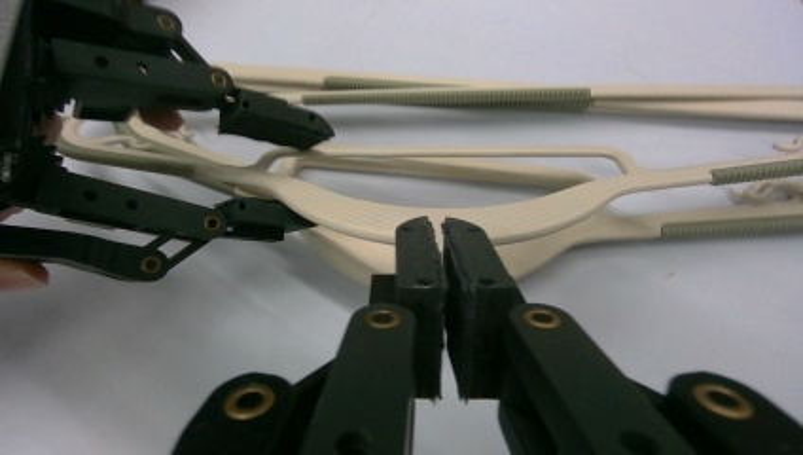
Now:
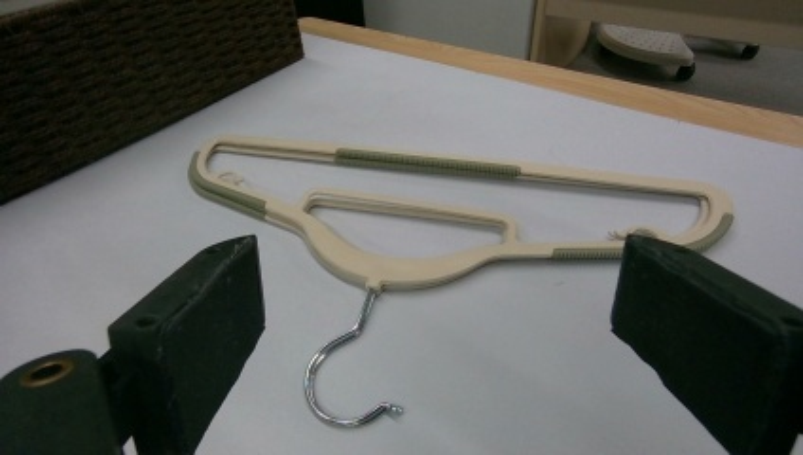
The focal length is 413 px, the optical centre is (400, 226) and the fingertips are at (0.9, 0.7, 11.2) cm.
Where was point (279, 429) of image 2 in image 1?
out of view
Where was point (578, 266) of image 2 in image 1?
[692, 247]
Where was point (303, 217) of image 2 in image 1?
[289, 181]
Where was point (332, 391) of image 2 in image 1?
out of view
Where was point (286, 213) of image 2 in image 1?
[261, 178]
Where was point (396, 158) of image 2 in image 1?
[411, 87]
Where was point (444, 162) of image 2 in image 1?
[480, 89]
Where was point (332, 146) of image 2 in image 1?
[317, 74]
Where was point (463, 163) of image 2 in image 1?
[508, 90]
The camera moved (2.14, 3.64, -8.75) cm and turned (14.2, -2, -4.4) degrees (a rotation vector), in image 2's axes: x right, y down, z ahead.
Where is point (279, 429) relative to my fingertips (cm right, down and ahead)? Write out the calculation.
Match in image 1: out of view, so can't triangulate
Depth ≈ 19.7 cm
Right of the camera = (x − centre x) × depth / focal length = (279 − 400) × 19.7 / 413 = -5.8 cm
Down from the camera = (y − centre y) × depth / focal length = (429 − 226) × 19.7 / 413 = 9.7 cm
Offset = (right, down, depth) − fingertips = (-5.8, 9.7, 19.7) − (0.9, 0.7, 11.2) = (-6.7, 9.0, 8.5) cm
Is that point where the fingertips would close? no
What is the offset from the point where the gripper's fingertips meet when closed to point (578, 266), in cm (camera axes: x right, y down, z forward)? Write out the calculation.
Match in image 1: (692, 247)
Lens distortion: small
With the camera's turn undone = (692, 247) rotated by (-14.2, 2, 4.4) degrees = (724, 380)
Parallax in x = 724 − 578 = 146 px
Pixels from centre = 724 − 400 = 324 px
Depth = (focal length × move right − pixels from centre × move ahead) / parallax = (413 × 2.14 − 324 × (-8.75)) / 146 = (883.82 − (-2835)) / 146 = 3718.82 / 146 = 25.5 cm
Right of the camera = (x − centre x) × depth / focal length = (578 − 400) × 25.5 / 413 = 11.0 cm
Down from the camera = (y − centre y) × depth / focal length = (266 − 226) × 25.5 / 413 = 2.5 cm
Offset = (right, down, depth) − fingertips = (11.0, 2.5, 25.5) − (0.9, 0.7, 11.2) = (10.1, 1.8, 14.3) cm
Is that point where the fingertips would close? no
